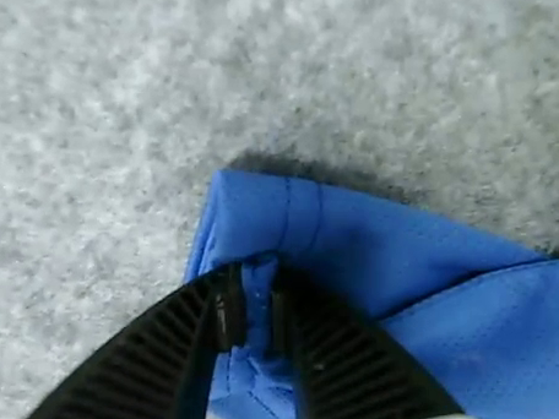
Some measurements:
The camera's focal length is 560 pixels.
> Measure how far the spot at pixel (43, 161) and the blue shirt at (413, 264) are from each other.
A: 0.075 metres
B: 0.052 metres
A
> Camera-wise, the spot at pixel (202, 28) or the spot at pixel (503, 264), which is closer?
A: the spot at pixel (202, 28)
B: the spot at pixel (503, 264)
A
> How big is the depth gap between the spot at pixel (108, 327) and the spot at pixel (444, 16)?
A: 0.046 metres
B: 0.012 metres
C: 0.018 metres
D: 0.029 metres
A
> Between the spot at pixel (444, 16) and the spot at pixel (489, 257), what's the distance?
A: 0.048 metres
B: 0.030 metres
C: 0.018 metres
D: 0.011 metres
A
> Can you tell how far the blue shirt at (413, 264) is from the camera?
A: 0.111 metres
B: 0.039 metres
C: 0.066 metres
A
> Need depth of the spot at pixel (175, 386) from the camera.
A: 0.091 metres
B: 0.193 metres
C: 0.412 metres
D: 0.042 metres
A
